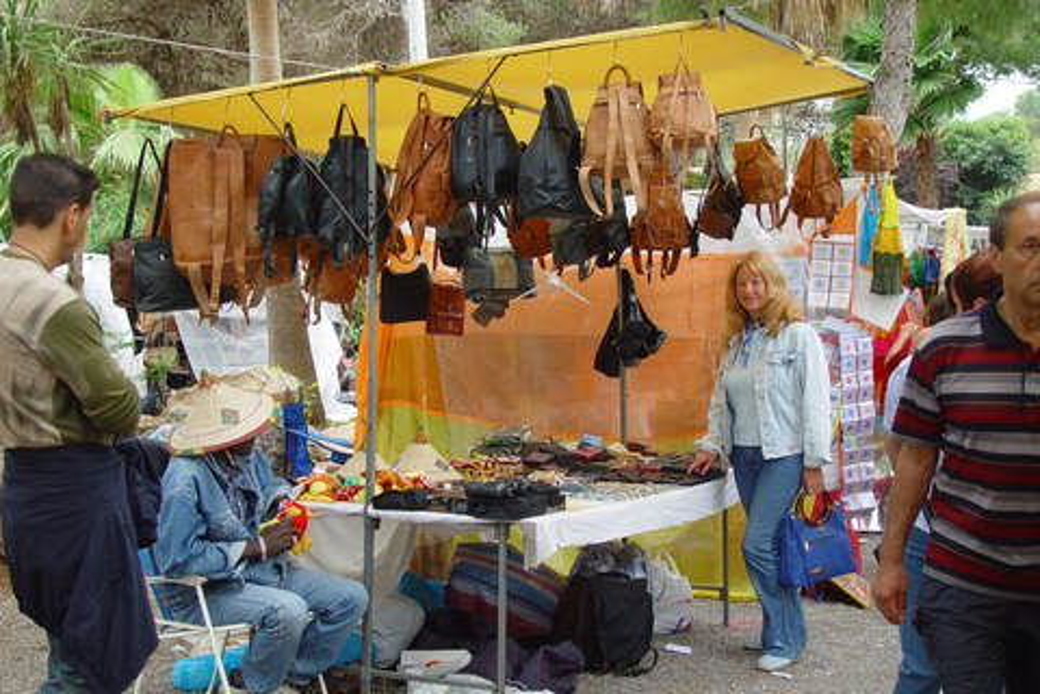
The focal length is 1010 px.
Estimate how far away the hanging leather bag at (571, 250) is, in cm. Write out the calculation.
Endpoints: (578, 220), (578, 281)
True span ≈ 33.4 cm
Span in pixels = 281 − 220 = 61 px
Distance from the camera = focal length × true span / span in pixels = 1010 × 33.4 / 61 = 553.0 cm
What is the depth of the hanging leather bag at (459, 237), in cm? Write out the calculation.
Endpoints: (460, 205), (460, 268)
True span ≈ 37.6 cm
Span in pixels = 268 − 205 = 63 px
Distance from the camera = focal length × true span / span in pixels = 1010 × 37.6 / 63 = 602.8 cm
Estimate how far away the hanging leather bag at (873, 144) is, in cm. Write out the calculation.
Endpoints: (874, 114), (874, 173)
True span ≈ 33.8 cm
Span in pixels = 173 − 114 = 59 px
Distance from the camera = focal length × true span / span in pixels = 1010 × 33.8 / 59 = 578.6 cm
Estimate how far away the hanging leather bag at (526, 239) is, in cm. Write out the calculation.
Endpoints: (542, 217), (542, 267)
True span ≈ 28.8 cm
Span in pixels = 267 − 217 = 50 px
Distance from the camera = focal length × true span / span in pixels = 1010 × 28.8 / 50 = 581.8 cm
